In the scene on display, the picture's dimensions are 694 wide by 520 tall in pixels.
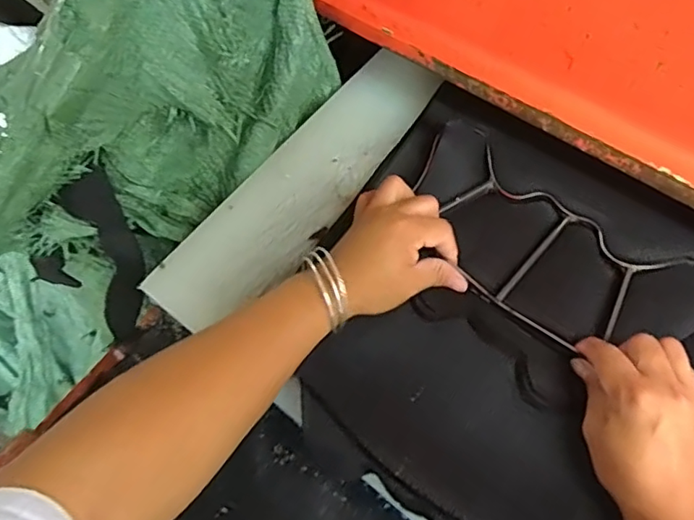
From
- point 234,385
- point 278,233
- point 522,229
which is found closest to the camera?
point 234,385

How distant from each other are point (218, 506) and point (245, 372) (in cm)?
13.4

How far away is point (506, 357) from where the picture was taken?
1.423ft

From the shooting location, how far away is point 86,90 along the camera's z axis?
47.8 centimetres

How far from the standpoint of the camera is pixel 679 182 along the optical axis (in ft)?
1.380

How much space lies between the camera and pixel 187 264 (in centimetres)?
52.4

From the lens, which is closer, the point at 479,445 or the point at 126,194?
the point at 479,445

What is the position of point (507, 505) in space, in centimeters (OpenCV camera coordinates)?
(11.1, 16.4, 39.3)

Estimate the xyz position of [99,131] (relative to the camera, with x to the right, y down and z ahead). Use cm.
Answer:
(-22.1, -11.9, 51.9)

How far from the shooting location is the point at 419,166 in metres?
0.506

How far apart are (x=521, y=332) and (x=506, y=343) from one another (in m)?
0.015

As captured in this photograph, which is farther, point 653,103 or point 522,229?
point 522,229

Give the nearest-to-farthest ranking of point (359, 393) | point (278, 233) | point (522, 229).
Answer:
point (359, 393), point (522, 229), point (278, 233)

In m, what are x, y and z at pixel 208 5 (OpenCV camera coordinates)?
(-0.117, -0.217, 0.465)

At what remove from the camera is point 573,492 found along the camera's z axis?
1.267 feet

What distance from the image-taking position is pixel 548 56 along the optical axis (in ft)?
1.416

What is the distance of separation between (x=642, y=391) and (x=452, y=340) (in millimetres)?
141

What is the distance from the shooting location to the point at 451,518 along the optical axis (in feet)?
1.274

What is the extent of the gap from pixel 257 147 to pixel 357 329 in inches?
8.55

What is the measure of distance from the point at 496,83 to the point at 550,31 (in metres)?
0.071

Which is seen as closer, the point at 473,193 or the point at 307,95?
the point at 473,193

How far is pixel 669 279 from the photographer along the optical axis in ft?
1.425

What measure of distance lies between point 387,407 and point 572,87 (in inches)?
11.66
